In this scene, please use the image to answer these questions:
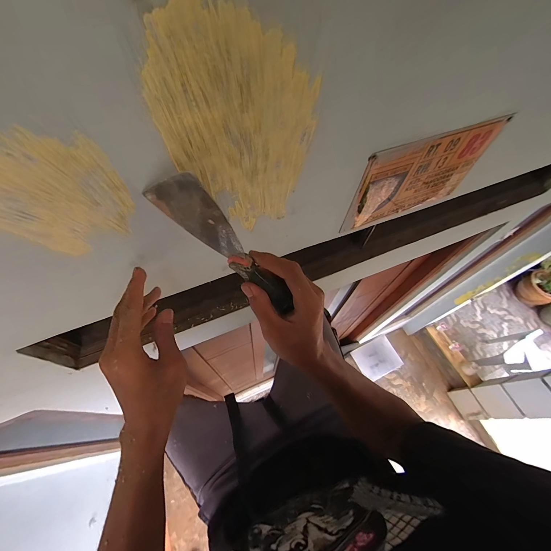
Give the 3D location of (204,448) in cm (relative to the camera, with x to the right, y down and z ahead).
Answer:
(-14.7, 35.8, 55.7)

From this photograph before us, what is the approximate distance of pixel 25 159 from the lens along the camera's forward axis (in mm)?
184

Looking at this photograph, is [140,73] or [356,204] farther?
[356,204]

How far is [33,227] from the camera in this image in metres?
0.227

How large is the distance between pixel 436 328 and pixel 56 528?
2862 millimetres

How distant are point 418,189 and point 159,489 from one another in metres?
0.549

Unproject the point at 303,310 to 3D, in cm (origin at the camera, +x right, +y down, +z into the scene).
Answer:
(2.7, 3.4, 26.1)

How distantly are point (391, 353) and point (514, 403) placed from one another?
0.857m

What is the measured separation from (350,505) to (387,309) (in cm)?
162.7

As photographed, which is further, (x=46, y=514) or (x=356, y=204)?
(x=46, y=514)

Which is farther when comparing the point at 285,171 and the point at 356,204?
the point at 356,204

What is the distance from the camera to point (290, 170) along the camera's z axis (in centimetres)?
29.3

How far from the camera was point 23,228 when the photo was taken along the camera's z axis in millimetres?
224

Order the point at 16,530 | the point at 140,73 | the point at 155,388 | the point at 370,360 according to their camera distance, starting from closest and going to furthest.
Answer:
the point at 140,73 < the point at 155,388 < the point at 16,530 < the point at 370,360

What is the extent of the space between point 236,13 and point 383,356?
8.551ft

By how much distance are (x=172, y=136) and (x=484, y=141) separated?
17.77 inches

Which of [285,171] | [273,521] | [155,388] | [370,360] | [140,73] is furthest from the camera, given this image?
[370,360]

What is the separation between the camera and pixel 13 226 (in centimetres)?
21.9

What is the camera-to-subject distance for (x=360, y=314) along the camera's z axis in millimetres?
1843

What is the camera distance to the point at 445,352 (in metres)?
2.442

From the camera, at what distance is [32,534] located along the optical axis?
1075 millimetres

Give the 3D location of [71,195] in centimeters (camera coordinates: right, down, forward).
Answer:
(-16.7, -6.5, 21.9)

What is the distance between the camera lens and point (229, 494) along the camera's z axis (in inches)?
18.19
